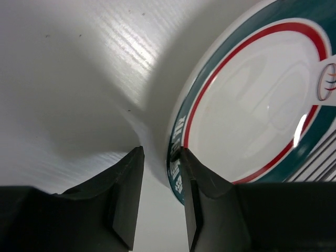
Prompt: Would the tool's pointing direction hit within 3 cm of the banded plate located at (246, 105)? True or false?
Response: false

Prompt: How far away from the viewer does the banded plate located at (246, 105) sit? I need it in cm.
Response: 16.0 cm

